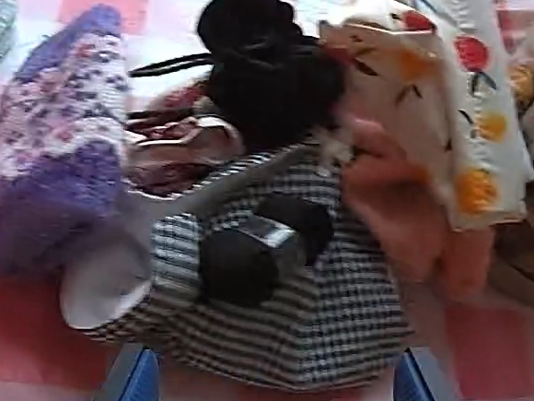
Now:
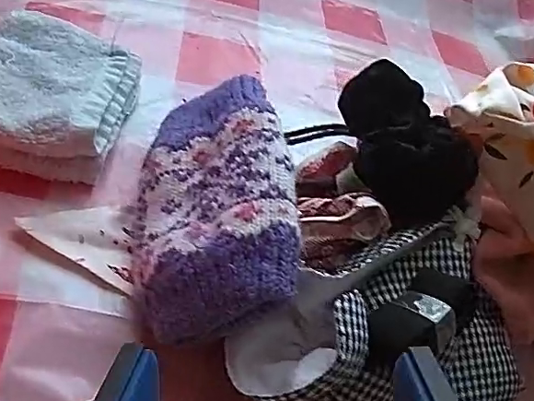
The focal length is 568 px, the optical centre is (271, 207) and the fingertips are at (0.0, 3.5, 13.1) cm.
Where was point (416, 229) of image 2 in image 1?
[269, 151]
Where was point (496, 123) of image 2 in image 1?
[362, 35]
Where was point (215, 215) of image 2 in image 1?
[43, 139]
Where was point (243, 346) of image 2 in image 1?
[78, 277]
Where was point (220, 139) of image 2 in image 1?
[64, 66]
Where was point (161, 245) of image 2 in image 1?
out of view
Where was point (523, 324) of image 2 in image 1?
[408, 260]
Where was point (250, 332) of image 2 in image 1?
[86, 262]
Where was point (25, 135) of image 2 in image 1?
out of view
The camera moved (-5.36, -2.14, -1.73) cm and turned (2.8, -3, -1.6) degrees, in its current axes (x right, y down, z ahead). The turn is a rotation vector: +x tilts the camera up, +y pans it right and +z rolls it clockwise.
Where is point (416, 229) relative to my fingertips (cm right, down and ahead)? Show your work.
In image 1: (269, 151)
Lens distortion: small
With the camera's turn undone = (269, 151) rotated by (-2.8, 3, 1.6) degrees = (300, 179)
Disparity in x = 300 − 416 = -116 px
Pixels from centre = 300 − 271 = 29 px
Depth = (focal length × move right − pixels from centre × move ahead) ÷ disparity = (568 × (-5.36) − 29 × (-1.73)) ÷ (-116) = (-3044.48 − (-50.17)) ÷ (-116) = -2994.31 ÷ (-116) = 25.8 cm
Right of the camera ≈ 6.7 cm
Down from the camera ≈ 1.1 cm
Offset = (right, down, depth) − fingertips = (6.7, 1.1, 25.8) − (0.0, 3.5, 13.1) = (6.7, -2.4, 12.7) cm
Between the fingers? no
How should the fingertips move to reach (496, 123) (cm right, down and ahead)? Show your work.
In image 1: (362, 35)
Lens distortion: too large to triangulate
Estimated depth ≈ 25.3 cm
Right of the camera ≈ 10.7 cm
Down from the camera ≈ -3.9 cm
Offset = (right, down, depth) − fingertips = (10.7, -3.9, 25.3) − (0.0, 3.5, 13.1) = (10.7, -7.4, 12.2) cm
Between the fingers? no
